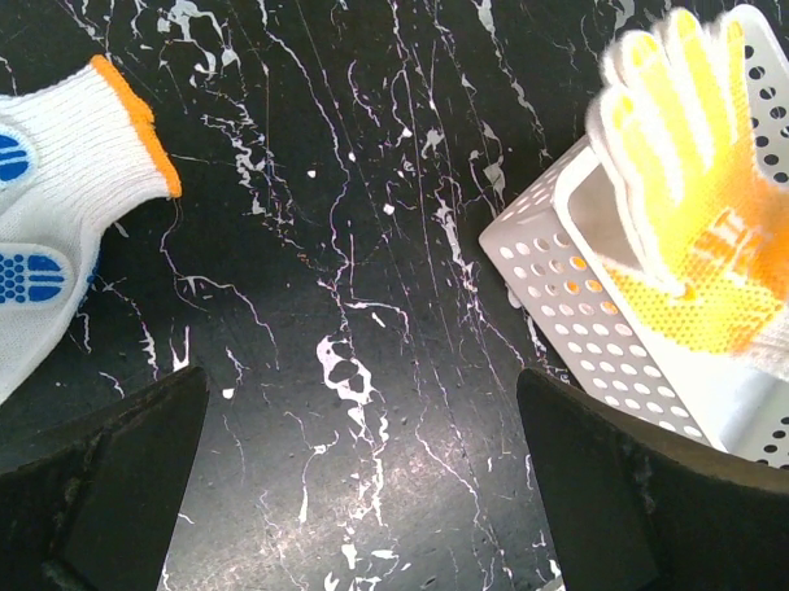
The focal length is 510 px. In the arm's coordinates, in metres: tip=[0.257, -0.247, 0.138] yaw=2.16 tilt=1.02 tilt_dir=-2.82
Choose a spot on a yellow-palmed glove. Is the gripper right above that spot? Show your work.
Yellow-palmed glove: at (704, 219)
Where the gripper would land: (267, 373)
Gap right in the image ≈ 0.213 m
Gap up in the image ≈ 0.084 m
Image right, in the arm's axes = (cos(yaw), sin(yaw)) = (cos(2.16), sin(2.16)) = (-0.556, 0.831)
Image up, in the arm's axes = (-sin(yaw), cos(yaw)) = (-0.831, -0.556)
Move = gap right · image right + gap up · image up = 0.213 · (-0.556, 0.831) + 0.084 · (-0.831, -0.556) = (-0.188, 0.130) m
Target = tip + move = (0.257, -0.247) + (-0.188, 0.130) = (0.069, -0.117) m
Length of the move = √((-0.188)² + 0.130²) = 0.229 m
Lined up (within 0.02 m)? 0.229 ≥ 0.02, so no
